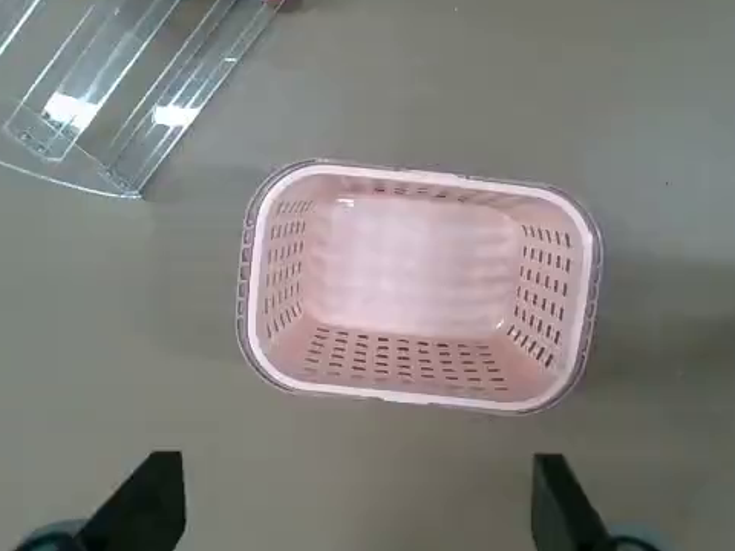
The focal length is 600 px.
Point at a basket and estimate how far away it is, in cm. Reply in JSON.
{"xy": [421, 179], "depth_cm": 49.2}
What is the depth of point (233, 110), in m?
0.644
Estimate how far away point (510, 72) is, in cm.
64.7
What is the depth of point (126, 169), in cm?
64.6
